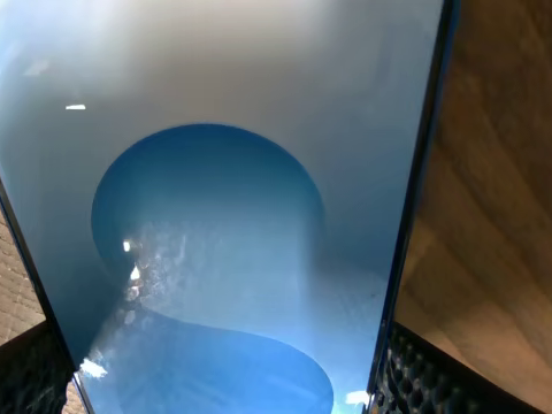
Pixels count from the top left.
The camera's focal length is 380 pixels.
**how far is the phone seen at x=200, y=130 off the gripper line vertically in the hand cam
In centimetres, please.**
5.6 cm up

**What lateral offset separates the phone seen at x=200, y=130 from the gripper's fingertips, in centimetres?**
0.3 cm left

**If I'm looking through this camera, how far away is the phone seen at x=200, y=130, in centimetres?**
6.3 cm

